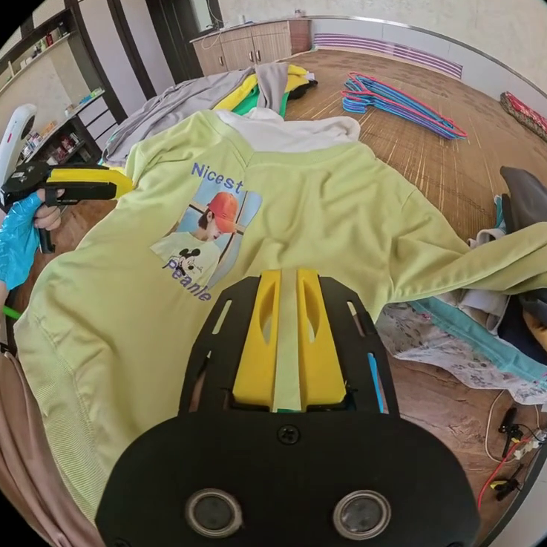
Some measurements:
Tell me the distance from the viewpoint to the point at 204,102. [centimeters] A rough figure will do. About 51 cm.
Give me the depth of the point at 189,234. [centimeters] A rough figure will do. About 33 cm.
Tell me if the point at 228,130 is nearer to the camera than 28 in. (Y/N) Y.
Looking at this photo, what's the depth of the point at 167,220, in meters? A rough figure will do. About 0.34 m.
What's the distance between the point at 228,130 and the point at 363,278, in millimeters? About 360 mm.
